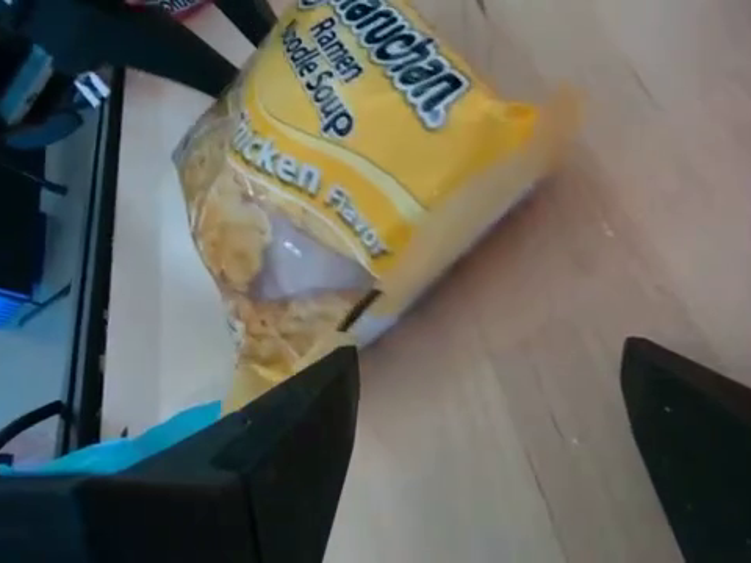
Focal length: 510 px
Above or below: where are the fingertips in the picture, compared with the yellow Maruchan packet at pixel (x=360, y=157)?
The fingertips appear below the yellow Maruchan packet at pixel (x=360, y=157) in the picture.
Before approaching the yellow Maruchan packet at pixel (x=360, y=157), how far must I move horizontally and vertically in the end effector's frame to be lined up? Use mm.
In the gripper's own frame, pointing the fingers straight at the yellow Maruchan packet at pixel (x=360, y=157) calls for a shift of 30 millimeters to the left and 42 millimeters up.
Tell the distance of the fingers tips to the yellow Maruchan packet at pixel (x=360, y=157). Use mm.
About 56 millimeters from the yellow Maruchan packet at pixel (x=360, y=157).
